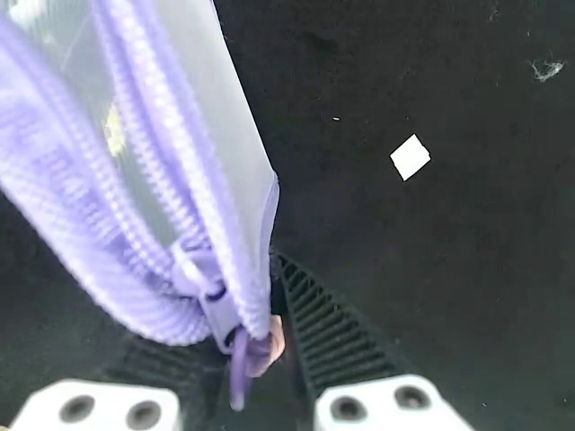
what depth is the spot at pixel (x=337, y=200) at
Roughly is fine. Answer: about 0.28 m
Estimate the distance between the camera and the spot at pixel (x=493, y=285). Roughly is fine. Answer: about 0.30 m
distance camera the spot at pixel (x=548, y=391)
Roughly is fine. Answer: about 0.32 m
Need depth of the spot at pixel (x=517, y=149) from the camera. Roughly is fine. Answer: about 0.29 m
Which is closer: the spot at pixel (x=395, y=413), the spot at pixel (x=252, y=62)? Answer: the spot at pixel (x=395, y=413)
